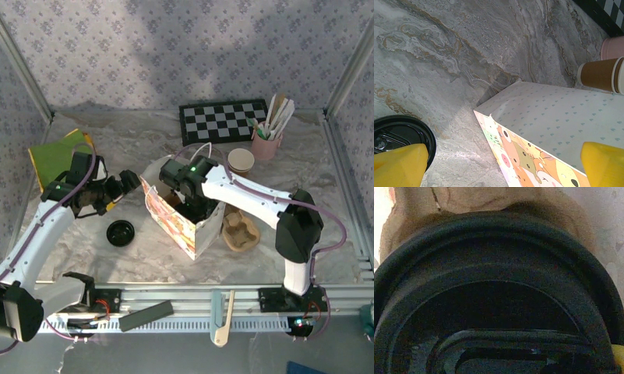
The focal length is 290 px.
Would you say the black lid located at (x=491, y=327) is less than 4 centimetres from the gripper's fingertips? Yes or no?
=> Yes
